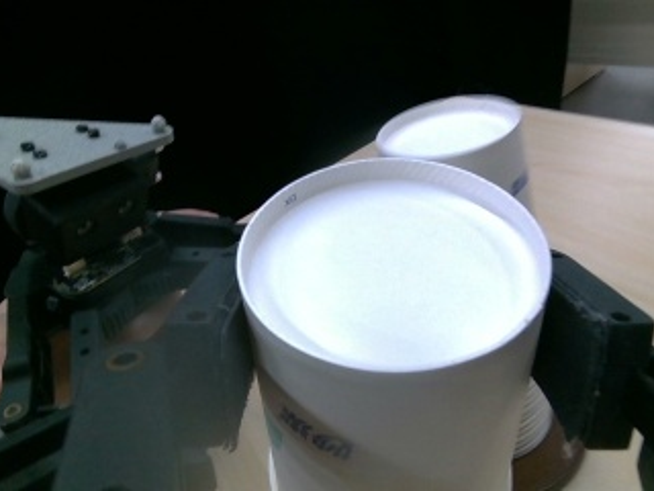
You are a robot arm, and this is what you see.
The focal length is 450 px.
**What's the distance from my viewpoint to the single paper cup at (395, 338)? Roughly is fine.**
About 0.07 meters.

**what is distance of the spot at pixel (393, 211) to the camera
Roughly is fine.**
About 0.09 meters.

**What's the depth of the spot at pixel (462, 64) in this frame? Roughly is fine.**
About 1.07 meters.

**What's the depth to the spot at pixel (301, 134)? Roughly is fine.**
About 0.90 meters.

**Could you estimate how far the spot at pixel (227, 424) is from the camera? Roughly is fine.**
About 0.07 meters.

